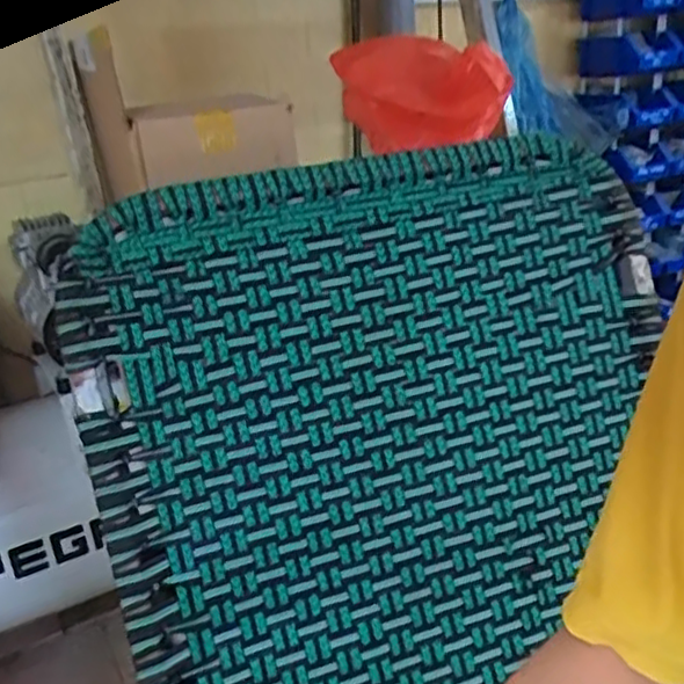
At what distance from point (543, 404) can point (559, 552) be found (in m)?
0.161

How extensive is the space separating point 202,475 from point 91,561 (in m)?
0.589

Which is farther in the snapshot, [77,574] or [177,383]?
[77,574]

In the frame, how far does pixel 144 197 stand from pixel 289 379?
222 millimetres

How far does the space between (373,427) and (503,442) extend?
0.150 meters

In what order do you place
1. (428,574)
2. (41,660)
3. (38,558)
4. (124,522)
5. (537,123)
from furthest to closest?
(537,123) > (41,660) > (38,558) > (428,574) > (124,522)

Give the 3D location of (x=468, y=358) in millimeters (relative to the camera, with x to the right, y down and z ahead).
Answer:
(136, 18, 812)

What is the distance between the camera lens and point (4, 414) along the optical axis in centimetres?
123.6

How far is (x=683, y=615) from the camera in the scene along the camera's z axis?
329 mm

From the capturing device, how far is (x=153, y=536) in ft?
2.293

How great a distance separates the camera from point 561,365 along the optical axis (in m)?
0.847

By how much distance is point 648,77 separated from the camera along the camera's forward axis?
74.56 inches

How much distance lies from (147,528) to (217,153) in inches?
16.26

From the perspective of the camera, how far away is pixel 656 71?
183.5 centimetres

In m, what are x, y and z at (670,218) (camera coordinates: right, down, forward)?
(0.862, -0.324, 1.989)

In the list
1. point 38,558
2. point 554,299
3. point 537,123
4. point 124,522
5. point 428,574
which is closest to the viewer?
point 124,522

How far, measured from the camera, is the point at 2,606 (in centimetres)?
115.0

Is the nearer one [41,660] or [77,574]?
[77,574]

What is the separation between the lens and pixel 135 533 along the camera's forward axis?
690 mm

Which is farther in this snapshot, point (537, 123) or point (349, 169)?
point (537, 123)

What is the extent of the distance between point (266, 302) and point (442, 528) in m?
0.296

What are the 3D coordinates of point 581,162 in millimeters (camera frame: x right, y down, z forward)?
(277, -207, 878)

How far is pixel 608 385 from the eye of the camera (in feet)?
2.834
